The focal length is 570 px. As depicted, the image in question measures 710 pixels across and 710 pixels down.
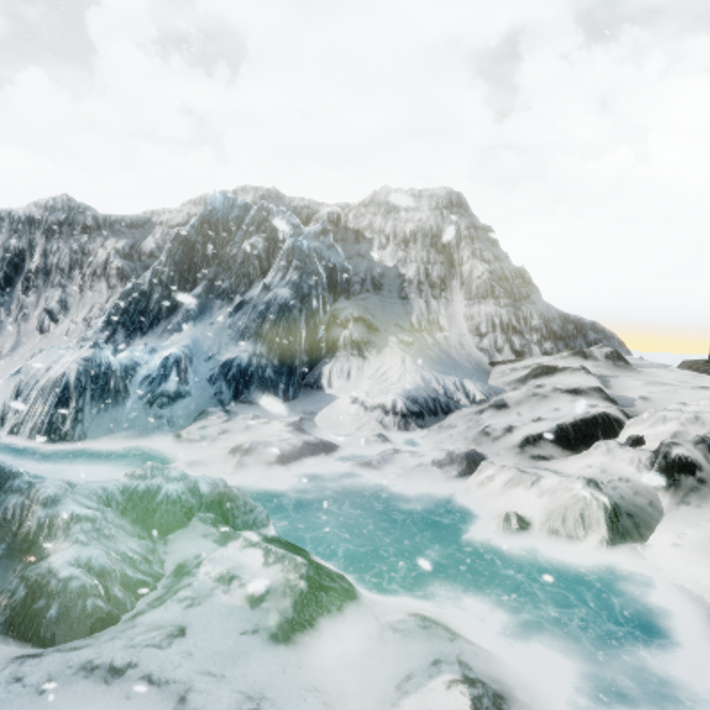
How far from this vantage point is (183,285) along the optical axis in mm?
15114

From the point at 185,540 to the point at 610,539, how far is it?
4469 mm

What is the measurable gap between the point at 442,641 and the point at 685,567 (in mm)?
2905

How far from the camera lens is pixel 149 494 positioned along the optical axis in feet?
19.1

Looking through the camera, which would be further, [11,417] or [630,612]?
[11,417]

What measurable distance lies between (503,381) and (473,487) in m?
5.88

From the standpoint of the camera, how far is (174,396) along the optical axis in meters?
11.2

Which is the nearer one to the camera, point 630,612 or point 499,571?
point 630,612

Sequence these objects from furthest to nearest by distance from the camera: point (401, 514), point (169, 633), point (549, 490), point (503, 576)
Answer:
point (401, 514) → point (549, 490) → point (503, 576) → point (169, 633)

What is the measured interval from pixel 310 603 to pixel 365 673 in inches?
31.2

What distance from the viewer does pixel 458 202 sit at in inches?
701

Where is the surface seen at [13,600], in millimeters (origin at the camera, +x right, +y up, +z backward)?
(-2689, -1931, -4356)

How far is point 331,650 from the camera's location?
4334mm

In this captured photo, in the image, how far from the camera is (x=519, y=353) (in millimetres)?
14784

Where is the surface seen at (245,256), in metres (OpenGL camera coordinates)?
(-3.00, 2.66, -15.83)

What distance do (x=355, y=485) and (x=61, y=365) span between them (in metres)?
6.03

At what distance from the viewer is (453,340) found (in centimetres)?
1503

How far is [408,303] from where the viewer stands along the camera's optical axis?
15.9 m

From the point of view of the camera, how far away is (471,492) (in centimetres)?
762

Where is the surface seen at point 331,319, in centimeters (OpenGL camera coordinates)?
(-60, 87, -1451)

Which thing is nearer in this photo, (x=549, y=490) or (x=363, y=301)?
(x=549, y=490)

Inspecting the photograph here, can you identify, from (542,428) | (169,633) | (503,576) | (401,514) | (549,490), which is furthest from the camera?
(542,428)

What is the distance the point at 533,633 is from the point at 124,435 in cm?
740
